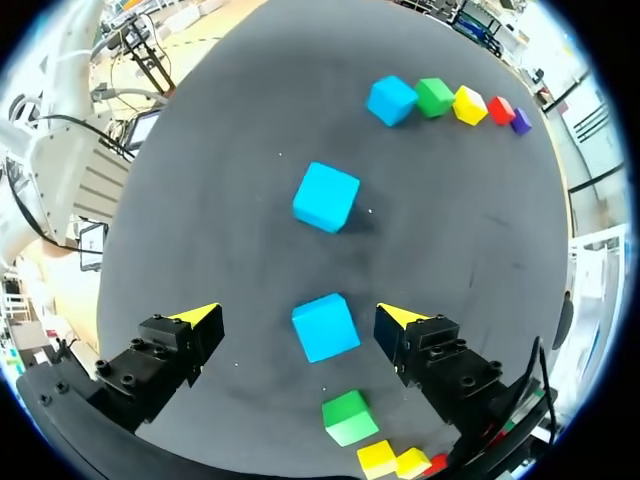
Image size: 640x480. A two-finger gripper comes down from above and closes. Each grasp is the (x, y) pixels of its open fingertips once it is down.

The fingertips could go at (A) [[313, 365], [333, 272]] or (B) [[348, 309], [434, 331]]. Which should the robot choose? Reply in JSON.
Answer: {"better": "A", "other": "finger_hits_object"}

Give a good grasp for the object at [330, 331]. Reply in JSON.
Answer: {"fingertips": [[284, 336], [362, 305]]}

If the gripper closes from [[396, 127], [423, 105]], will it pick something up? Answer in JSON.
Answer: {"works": false, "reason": "blocked"}

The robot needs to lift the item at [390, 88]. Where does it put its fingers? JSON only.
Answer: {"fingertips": [[352, 82], [427, 133]]}

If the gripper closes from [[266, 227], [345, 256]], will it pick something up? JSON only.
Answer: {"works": false, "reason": "slips"}

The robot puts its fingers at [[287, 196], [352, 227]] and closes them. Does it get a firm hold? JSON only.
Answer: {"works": true}

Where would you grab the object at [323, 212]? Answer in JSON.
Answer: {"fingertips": [[286, 187], [360, 220]]}

